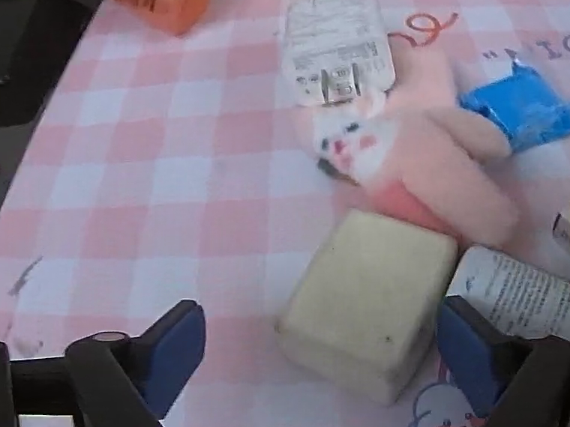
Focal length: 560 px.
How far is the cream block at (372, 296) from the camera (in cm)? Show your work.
Real size ≈ 5.4 cm
Edge pixels: (330, 381), (409, 223)
Size in pixels = √((409 − 330)² + (381 − 223)²) = 177 px
Distance from the camera = focal length × real size ÷ size in pixels = 560 × 5.4 ÷ 177 = 17.1 cm
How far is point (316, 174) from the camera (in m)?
0.226
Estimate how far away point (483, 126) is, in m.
0.192
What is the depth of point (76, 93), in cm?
27.3
